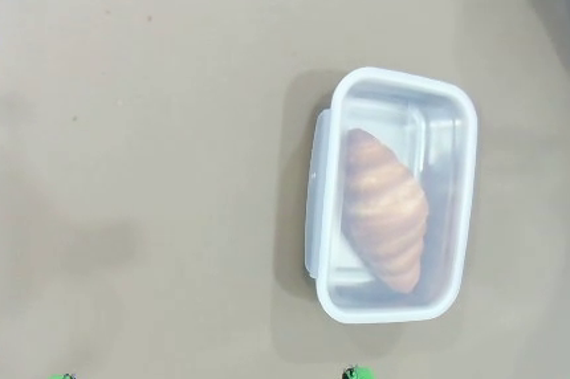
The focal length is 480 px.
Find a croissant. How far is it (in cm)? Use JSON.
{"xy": [385, 210], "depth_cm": 41.5}
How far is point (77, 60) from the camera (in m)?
0.340
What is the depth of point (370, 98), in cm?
39.3
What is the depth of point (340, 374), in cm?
44.3
